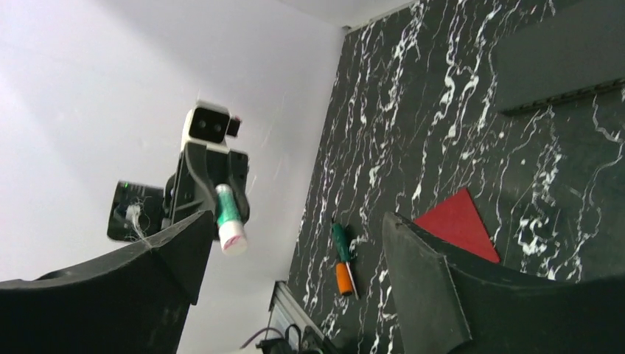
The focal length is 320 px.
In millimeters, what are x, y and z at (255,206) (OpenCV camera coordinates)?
(-156, 70, 865)

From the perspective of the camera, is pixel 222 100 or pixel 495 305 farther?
pixel 222 100

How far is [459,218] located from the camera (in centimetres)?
44.7

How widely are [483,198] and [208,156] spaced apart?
35.3 cm

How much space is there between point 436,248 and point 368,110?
0.624m

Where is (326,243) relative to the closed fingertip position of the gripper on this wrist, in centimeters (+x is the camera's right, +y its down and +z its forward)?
(4.0, 12.8, 59.3)

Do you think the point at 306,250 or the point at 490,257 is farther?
the point at 306,250

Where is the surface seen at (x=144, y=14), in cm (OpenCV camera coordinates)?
(-36.6, -35.9, 68.5)

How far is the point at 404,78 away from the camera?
60.8 centimetres

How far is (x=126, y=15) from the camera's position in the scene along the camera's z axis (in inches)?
26.44

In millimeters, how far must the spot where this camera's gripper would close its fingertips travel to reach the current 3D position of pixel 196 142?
236

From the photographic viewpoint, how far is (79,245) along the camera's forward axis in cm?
70.1

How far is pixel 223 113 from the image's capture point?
1.226 feet

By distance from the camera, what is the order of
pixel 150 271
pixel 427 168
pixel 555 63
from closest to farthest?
pixel 150 271 < pixel 555 63 < pixel 427 168

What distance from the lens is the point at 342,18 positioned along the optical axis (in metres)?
0.824

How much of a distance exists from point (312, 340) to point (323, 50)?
731mm

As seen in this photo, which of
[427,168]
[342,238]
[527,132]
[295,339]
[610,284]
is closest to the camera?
[610,284]

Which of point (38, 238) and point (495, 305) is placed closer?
point (495, 305)

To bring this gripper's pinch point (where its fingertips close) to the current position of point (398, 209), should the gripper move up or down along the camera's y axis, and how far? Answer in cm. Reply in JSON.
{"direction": "down", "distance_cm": 3.3}

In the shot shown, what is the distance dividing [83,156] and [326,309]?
24.33 inches

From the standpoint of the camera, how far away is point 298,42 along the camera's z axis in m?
0.845

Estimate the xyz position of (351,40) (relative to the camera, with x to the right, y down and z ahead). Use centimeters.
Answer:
(9.8, -35.7, 81.7)

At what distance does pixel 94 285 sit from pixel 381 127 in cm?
61.8

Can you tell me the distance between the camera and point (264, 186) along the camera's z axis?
34.02 inches

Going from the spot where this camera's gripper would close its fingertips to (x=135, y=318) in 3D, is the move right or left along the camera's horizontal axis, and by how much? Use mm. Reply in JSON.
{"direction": "left", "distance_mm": 38}

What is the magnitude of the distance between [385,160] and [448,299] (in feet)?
1.802

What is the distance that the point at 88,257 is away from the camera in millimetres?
713
